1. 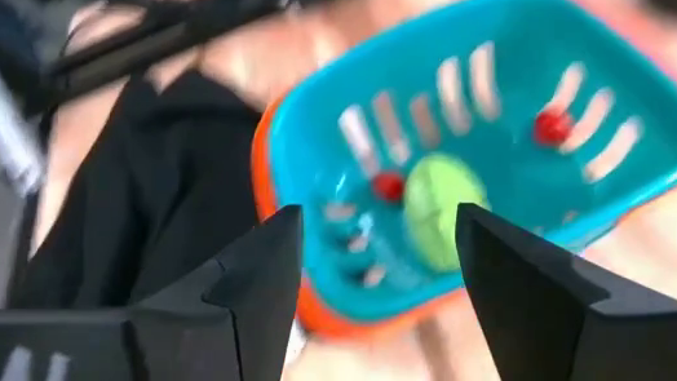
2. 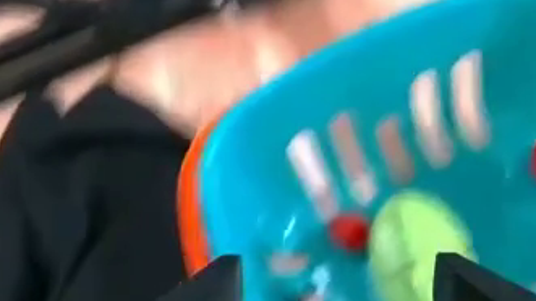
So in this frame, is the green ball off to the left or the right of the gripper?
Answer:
Right.
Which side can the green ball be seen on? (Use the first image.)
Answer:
Right.
